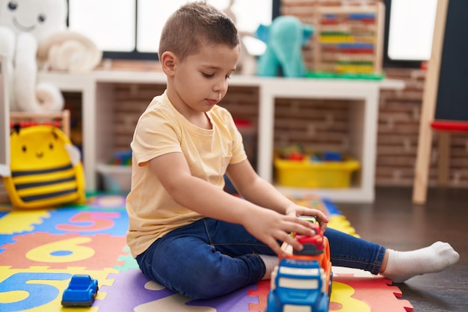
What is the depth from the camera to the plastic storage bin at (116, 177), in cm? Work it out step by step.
Edge pixels: (96, 171), (131, 171)
Physical size parallel to the image plane ≈ 14.6 cm
Size in pixels = 131 - 96 = 35 px
Focal length ≈ 530 px
Distance = focal length * physical size / size in pixels = 530 * 14.6 / 35 = 221.1 cm
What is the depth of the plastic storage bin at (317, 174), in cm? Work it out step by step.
Edge pixels: (274, 165), (360, 166)
Physical size parallel to the image plane ≈ 35.4 cm
Size in pixels = sqrt((360 - 274)^2 + (166 - 165)^2) = 86 px
Distance = focal length * physical size / size in pixels = 530 * 35.4 / 86 = 218.2 cm
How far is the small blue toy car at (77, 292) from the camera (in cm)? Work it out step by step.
Edge pixels: (64, 290), (97, 290)
Physical size parallel to the image plane ≈ 6.2 cm
Size in pixels = 97 - 64 = 33 px
Distance = focal length * physical size / size in pixels = 530 * 6.2 / 33 = 99.6 cm
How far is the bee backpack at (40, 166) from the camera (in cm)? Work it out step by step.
Edge pixels: (44, 124), (44, 207)
Physical size parallel to the image plane ≈ 28.8 cm
Size in pixels = 207 - 124 = 83 px
Distance = focal length * physical size / size in pixels = 530 * 28.8 / 83 = 183.9 cm
